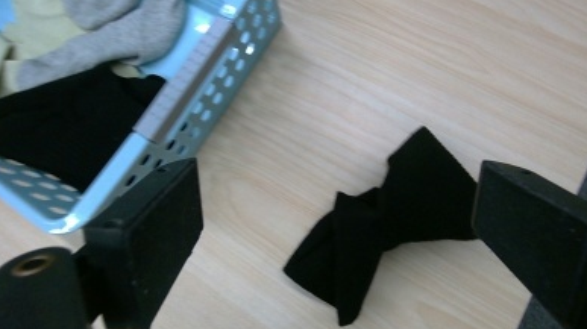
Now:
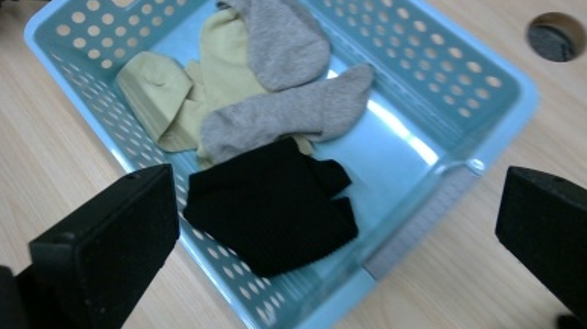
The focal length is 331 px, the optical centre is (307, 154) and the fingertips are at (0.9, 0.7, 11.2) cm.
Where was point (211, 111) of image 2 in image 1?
[26, 60]
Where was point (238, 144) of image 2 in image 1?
[50, 79]
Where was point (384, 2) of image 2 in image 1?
out of view
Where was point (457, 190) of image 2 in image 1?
[212, 37]
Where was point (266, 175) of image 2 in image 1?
[74, 96]
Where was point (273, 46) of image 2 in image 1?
out of view
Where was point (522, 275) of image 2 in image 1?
[353, 131]
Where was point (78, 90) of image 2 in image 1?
out of view
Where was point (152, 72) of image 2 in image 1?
out of view
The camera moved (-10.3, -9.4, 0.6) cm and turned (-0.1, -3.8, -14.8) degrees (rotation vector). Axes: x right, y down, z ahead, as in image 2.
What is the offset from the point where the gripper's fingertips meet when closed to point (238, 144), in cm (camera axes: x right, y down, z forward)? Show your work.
Match in image 1: (50, 79)
Lens distortion: small
Without the rotation = (50, 79) rotated by (0.1, 3.8, 14.8) degrees = (109, 24)
Parallax in x = 109 - 238 = -129 px
Pixels from centre = 109 - 307 = -198 px
Depth = (focal length · move right - pixels from centre · move ahead) / parallax = (331 · (-10.3) - (-198) · 0.6) / (-129) = (-3409.3 - (-118.8)) / (-129) = -3290.5 / (-129) = 25.5 cm
Right of the camera = (x - centre x) · depth / focal length = (238 - 307) · 25.5 / 331 = -5.3 cm
Down from the camera = (y - centre y) · depth / focal length = (144 - 154) · 25.5 / 331 = -0.8 cm
Offset = (right, down, depth) - fingertips = (-5.3, -0.8, 25.5) - (0.9, 0.7, 11.2) = (-6.2, -1.5, 14.3) cm
Would the fingertips close on that exact spot? no
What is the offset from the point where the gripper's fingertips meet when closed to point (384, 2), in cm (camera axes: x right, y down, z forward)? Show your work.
Match in image 1: out of view, so can't triangulate
Depth by eye ≈ 23.3 cm
Right of the camera = (x - centre x) · depth / focal length = (384 - 307) · 23.3 / 331 = 5.4 cm
Down from the camera = (y - centre y) · depth / focal length = (2 - 154) · 23.3 / 331 = -10.7 cm
Offset = (right, down, depth) - fingertips = (5.4, -10.7, 23.3) - (0.9, 0.7, 11.2) = (4.5, -11.4, 12.1) cm
Would the fingertips close on that exact spot? no
